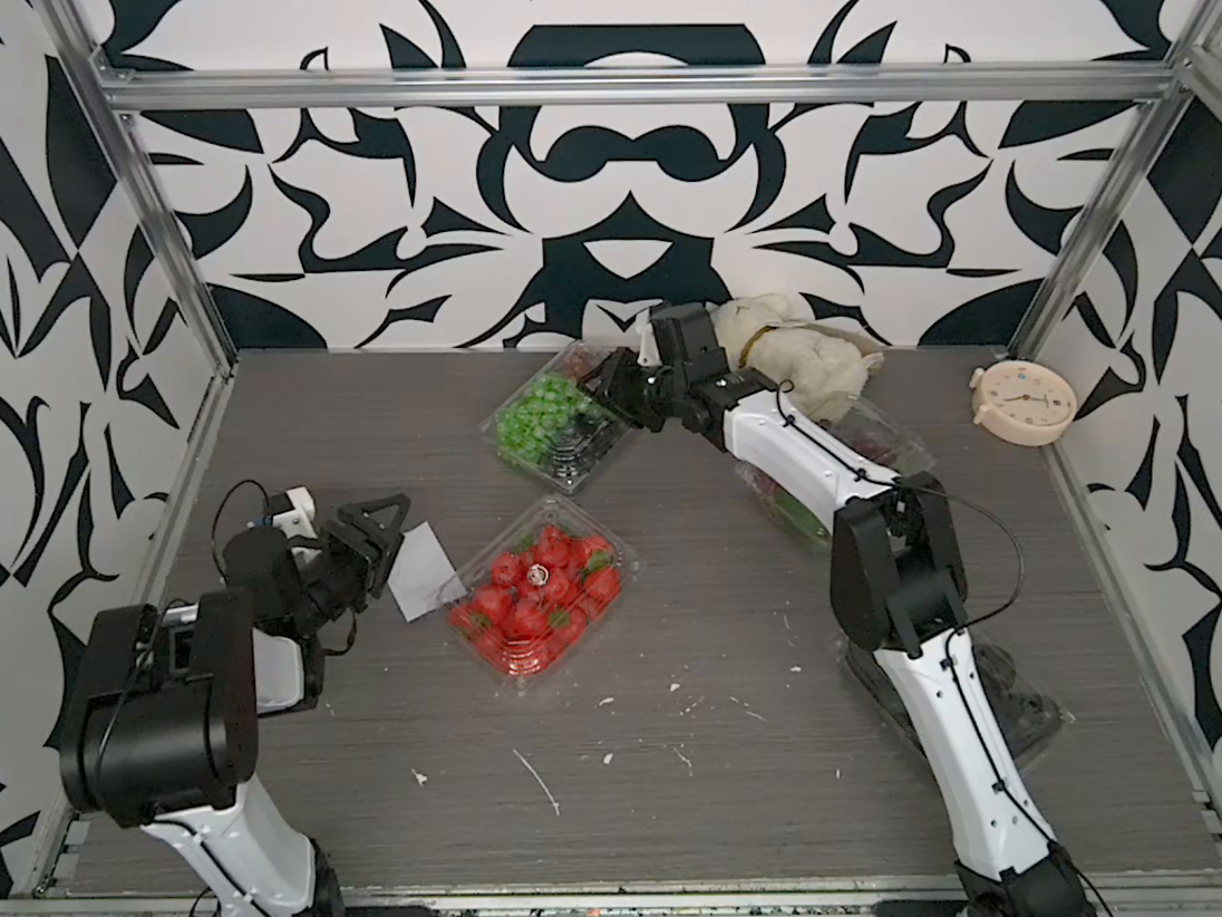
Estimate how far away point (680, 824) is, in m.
0.828
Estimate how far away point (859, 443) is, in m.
1.020
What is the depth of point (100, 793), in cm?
47.2
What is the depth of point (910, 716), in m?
0.704
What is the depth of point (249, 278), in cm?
116.7
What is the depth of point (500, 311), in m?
1.224
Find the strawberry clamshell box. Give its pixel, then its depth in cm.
(555, 584), 90.7 cm
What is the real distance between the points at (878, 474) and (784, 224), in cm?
51.7
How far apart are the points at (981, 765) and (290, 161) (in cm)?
97.3
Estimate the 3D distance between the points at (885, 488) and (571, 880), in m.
0.470
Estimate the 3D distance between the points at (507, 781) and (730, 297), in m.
0.708
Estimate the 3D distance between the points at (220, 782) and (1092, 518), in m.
1.080
